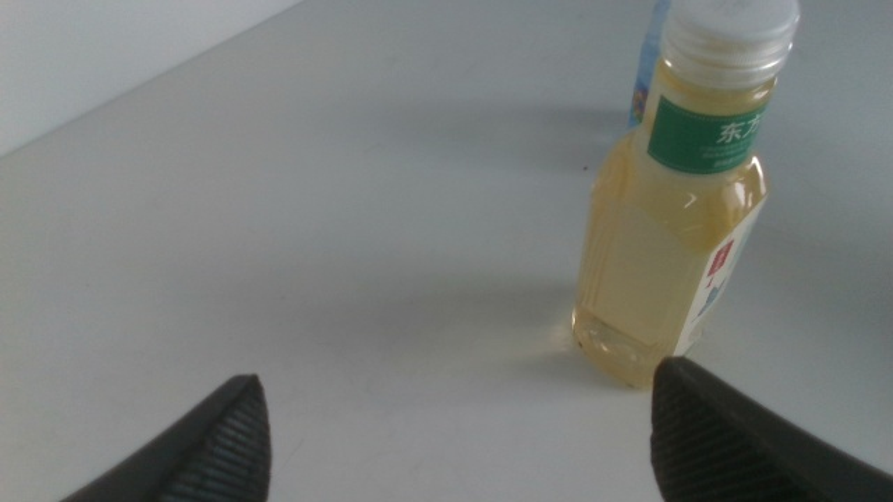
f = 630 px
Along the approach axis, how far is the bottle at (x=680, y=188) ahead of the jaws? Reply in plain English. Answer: About 13.1 centimeters, forward only.
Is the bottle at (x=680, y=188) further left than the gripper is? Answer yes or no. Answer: no
